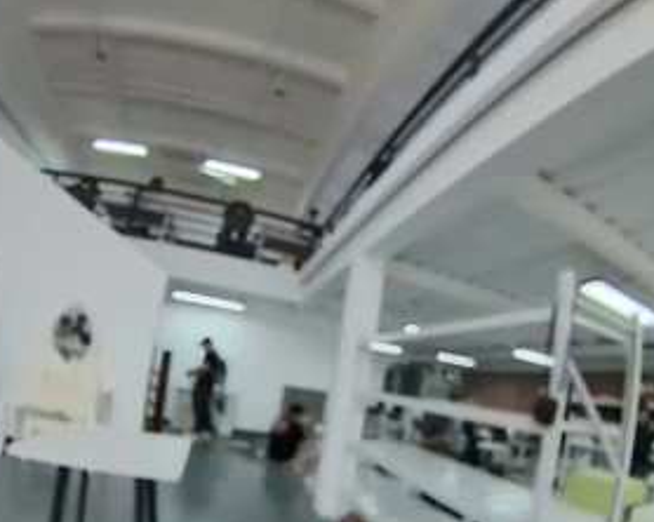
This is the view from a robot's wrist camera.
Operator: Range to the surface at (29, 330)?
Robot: 9.4 feet
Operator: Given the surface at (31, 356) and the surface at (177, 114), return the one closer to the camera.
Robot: the surface at (31, 356)
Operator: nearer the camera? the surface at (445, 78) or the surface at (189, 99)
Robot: the surface at (445, 78)
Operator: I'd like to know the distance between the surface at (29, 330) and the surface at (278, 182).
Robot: 22.6 feet
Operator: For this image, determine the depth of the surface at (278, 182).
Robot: 29.8 feet
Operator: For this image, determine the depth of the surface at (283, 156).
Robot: 26.7 feet
